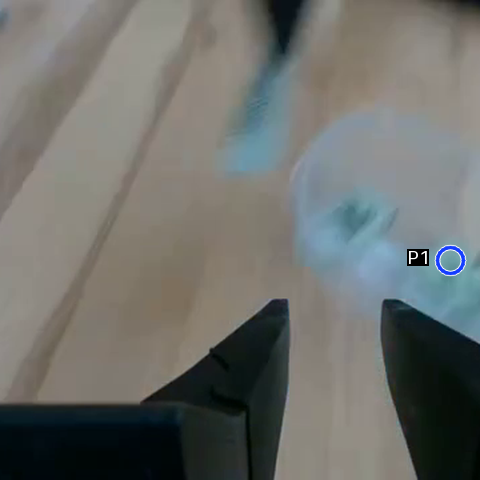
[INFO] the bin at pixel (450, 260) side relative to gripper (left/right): right
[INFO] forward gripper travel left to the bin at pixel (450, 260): 5.1 in
